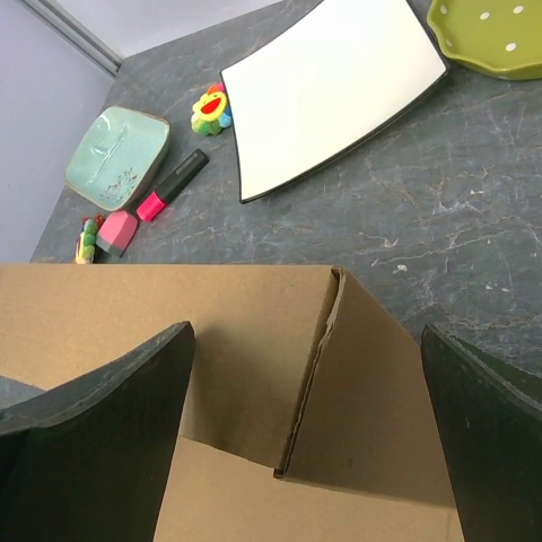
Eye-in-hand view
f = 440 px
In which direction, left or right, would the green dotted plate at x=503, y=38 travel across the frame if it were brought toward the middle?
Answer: Left.
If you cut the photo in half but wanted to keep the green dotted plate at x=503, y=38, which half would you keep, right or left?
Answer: Right.
